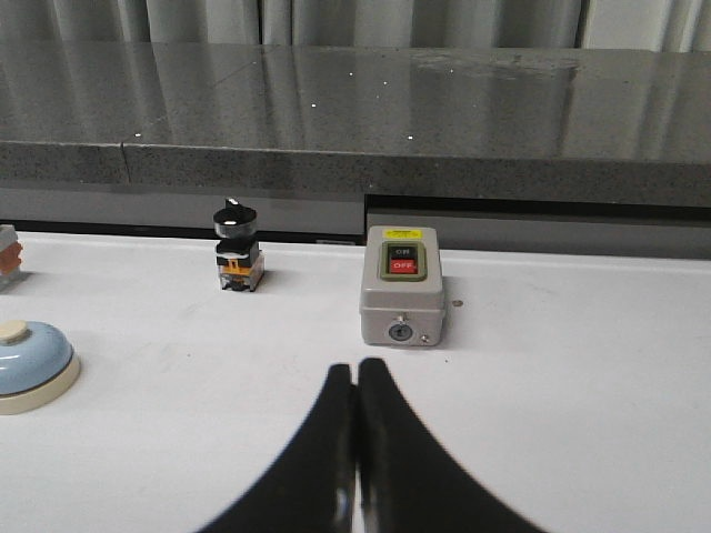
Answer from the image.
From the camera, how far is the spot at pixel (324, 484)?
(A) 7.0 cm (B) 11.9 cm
(A)
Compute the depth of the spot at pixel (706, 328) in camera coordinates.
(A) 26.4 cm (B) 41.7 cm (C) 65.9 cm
(B)
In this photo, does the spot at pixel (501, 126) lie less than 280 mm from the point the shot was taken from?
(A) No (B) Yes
(A)
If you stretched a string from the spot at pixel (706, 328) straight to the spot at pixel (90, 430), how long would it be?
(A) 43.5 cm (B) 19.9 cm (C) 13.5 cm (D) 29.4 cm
(A)
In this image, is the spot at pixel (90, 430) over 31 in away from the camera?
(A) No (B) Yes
(A)
